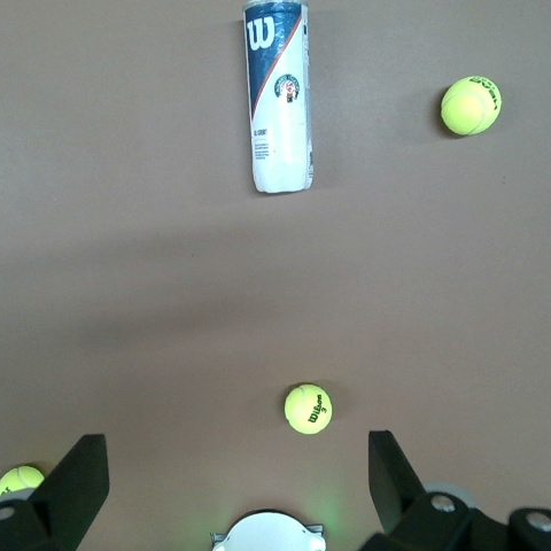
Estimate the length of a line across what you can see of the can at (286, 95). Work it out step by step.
Real size: about 6.9 cm
Endpoints: (249, 97), (309, 95)
Apparent size = sqrt((309 - 249)^2 + (97 - 95)^2) = 60 px
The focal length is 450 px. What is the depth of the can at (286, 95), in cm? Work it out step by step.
Depth = focal length * real size / apparent size = 450 * 6.9 / 60 = 51.8 cm
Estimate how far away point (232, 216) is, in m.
0.608
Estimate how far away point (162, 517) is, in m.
0.737
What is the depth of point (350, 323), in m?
0.646
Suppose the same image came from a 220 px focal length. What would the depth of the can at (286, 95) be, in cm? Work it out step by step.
Depth = focal length * real size / apparent size = 220 * 6.9 / 60 = 25.3 cm
